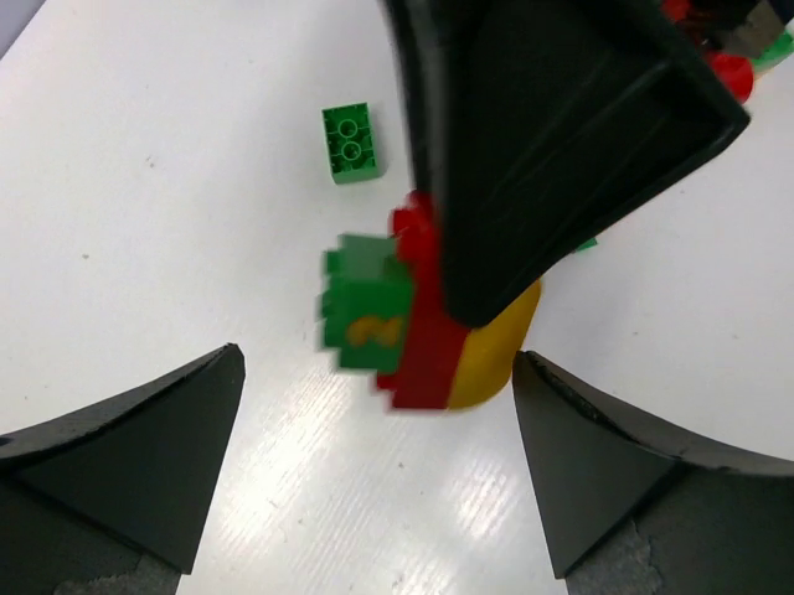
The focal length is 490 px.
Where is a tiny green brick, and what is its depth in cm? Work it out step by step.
Position in the image: (349, 127)
Edges: (344, 107), (357, 181)
Span in pixels = sqrt((357 - 344)**2 + (181 - 107)**2) = 75 px
Real span ~ 5.1 cm
Distance from the camera = focal length * real span / span in pixels = 490 * 5.1 / 75 = 33.3 cm
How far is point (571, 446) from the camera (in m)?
0.103
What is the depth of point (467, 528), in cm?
32.5
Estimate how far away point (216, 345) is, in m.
0.340
